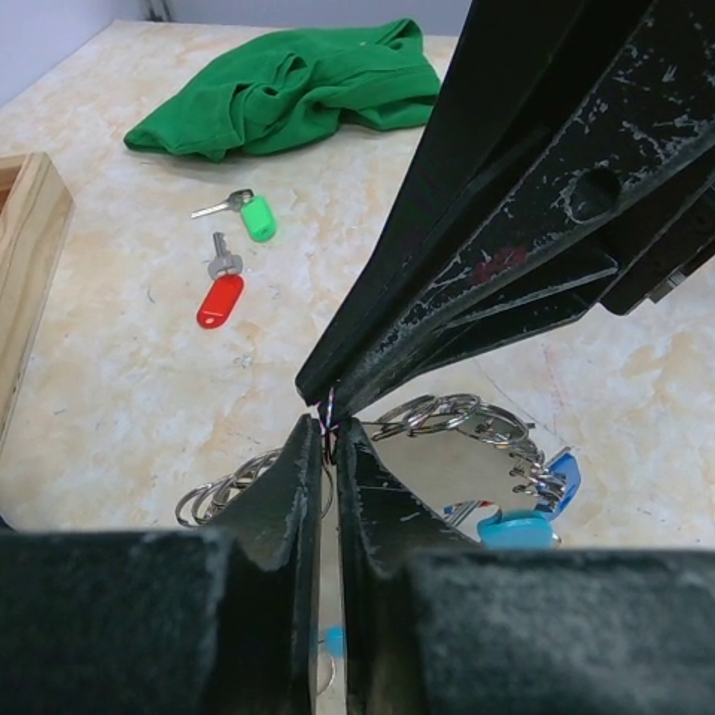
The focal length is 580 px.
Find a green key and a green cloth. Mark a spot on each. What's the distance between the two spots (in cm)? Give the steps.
Green key: at (258, 219), depth: about 44.1 cm
Green cloth: at (279, 93), depth: about 46.6 cm
Difference across the image: about 10.9 cm
Depth difference = 46.6 - 44.1 = 2.5 cm
Straight-line distance = sqrt(difference across the image^2 + depth difference^2) = sqrt(10.9^2 + 2.5^2) = 11.2 cm
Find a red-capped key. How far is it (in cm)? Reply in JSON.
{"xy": [225, 291], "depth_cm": 40.4}
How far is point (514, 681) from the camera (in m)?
0.029
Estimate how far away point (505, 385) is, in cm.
33.0
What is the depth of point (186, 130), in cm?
49.1
